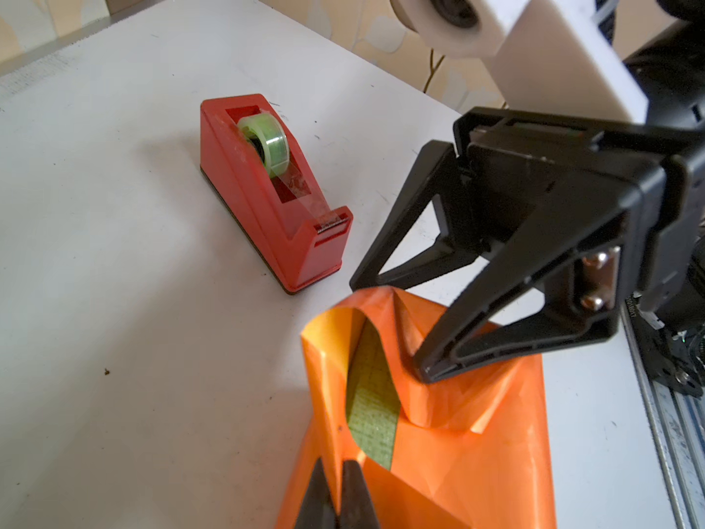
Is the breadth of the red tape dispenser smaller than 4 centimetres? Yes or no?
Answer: no
